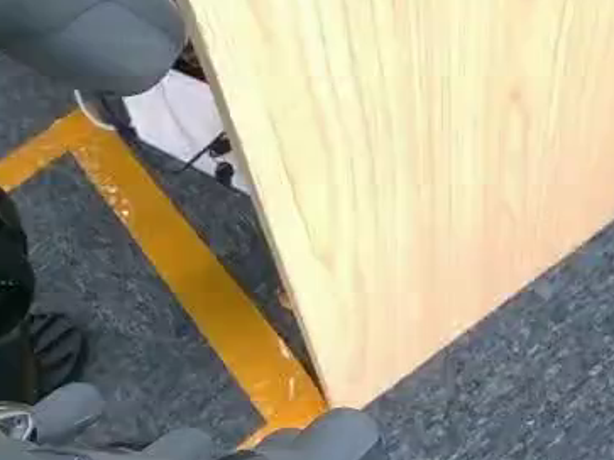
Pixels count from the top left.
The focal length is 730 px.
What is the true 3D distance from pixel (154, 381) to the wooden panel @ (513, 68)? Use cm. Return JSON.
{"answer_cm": 45.0}
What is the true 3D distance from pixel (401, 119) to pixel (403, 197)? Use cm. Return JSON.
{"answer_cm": 6.7}
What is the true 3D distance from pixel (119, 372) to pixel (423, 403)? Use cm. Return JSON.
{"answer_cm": 29.9}
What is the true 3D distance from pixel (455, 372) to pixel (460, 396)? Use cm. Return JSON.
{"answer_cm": 2.2}
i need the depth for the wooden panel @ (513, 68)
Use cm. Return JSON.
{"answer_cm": 46.1}
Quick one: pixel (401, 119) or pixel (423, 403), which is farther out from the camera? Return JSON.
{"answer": "pixel (423, 403)"}
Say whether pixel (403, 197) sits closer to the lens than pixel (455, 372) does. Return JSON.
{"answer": true}
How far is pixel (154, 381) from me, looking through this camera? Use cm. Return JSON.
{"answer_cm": 71.9}
